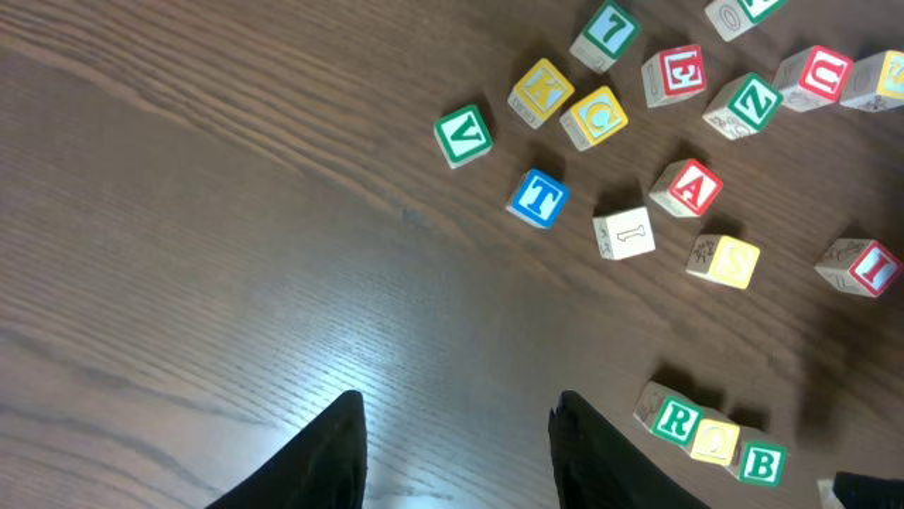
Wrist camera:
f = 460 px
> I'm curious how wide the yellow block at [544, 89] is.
around 3.0 centimetres
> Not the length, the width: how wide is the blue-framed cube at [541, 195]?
around 3.2 centimetres
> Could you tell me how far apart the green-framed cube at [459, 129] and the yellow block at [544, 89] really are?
around 6.1 centimetres
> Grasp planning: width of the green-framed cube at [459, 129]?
around 3.2 centimetres
